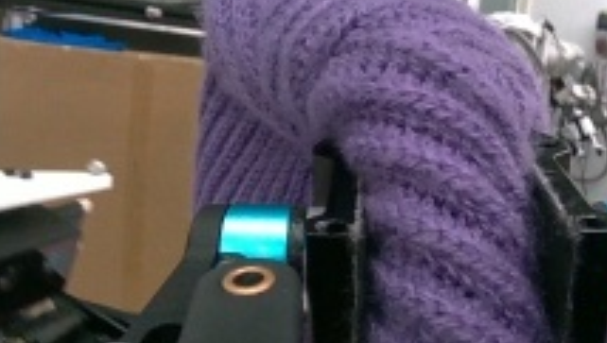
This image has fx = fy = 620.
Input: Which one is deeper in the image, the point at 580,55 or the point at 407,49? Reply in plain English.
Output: The point at 580,55 is farther.
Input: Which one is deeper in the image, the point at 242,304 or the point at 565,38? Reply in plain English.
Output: The point at 565,38 is farther.
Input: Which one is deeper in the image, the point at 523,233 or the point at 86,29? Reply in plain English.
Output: The point at 86,29 is farther.
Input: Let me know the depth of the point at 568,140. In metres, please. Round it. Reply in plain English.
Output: 3.0 metres, roughly.
